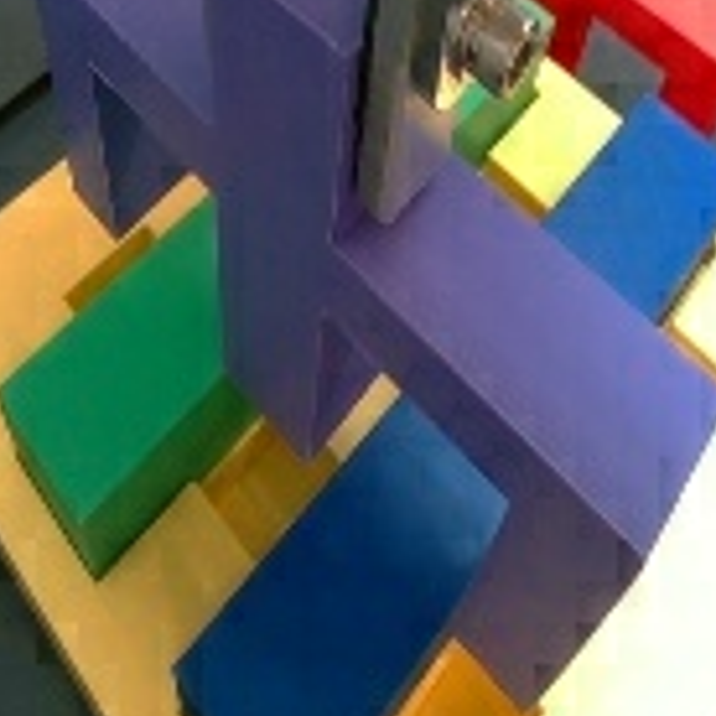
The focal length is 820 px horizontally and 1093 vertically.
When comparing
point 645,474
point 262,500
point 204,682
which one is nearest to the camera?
point 645,474

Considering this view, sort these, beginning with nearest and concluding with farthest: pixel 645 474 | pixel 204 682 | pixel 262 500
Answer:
pixel 645 474 < pixel 204 682 < pixel 262 500

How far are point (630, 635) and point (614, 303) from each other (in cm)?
10.2

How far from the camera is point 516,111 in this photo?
292mm

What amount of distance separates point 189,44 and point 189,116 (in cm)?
1.4

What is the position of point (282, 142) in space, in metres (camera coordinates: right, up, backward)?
(-0.013, 0.028, -0.140)

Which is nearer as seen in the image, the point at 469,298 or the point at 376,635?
the point at 469,298

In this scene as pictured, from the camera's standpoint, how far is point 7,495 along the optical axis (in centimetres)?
21.9

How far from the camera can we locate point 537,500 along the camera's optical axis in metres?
0.142

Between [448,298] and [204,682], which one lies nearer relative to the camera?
[448,298]

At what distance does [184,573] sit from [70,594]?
3.0 centimetres

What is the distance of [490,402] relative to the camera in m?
0.138

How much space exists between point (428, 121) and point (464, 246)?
0.024 meters

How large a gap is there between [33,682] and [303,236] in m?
0.164

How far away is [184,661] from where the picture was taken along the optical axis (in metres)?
0.180

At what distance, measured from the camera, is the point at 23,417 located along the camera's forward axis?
199 millimetres

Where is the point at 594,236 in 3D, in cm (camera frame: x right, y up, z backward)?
(6.8, 2.7, -24.2)

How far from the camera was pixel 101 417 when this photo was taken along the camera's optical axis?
0.201 metres

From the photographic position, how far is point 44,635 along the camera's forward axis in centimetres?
25.7

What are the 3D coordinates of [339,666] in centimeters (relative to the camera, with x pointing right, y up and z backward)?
(-0.4, -5.1, -18.4)

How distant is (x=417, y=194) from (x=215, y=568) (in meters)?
0.104

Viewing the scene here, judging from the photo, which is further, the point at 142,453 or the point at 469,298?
the point at 142,453

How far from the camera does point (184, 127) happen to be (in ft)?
0.528
